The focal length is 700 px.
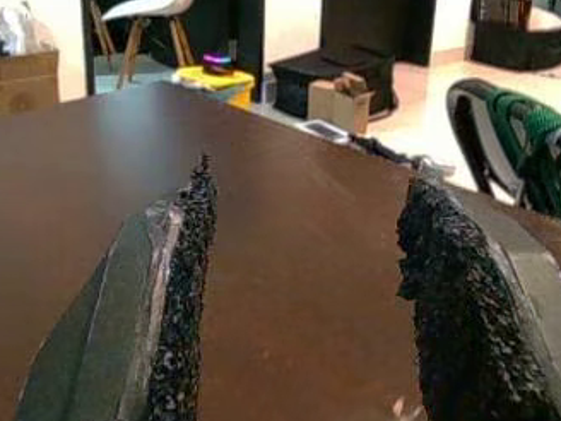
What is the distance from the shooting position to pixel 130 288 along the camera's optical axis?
0.083m

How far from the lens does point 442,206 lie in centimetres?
10.5

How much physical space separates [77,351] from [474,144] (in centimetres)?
90.1

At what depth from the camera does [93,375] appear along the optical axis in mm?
75

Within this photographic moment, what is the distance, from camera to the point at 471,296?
8.7 centimetres

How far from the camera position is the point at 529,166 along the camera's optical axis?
813 mm

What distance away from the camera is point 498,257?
0.293 ft

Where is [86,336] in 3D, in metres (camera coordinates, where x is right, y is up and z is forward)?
(-0.022, -0.014, 0.080)

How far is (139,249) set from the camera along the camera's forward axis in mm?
88

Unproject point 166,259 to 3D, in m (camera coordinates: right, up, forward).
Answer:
(-0.014, -0.006, 0.085)

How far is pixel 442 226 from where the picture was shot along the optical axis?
0.331 ft

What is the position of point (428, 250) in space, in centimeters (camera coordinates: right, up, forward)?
(2.1, -0.6, 10.4)

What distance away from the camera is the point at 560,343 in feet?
0.257
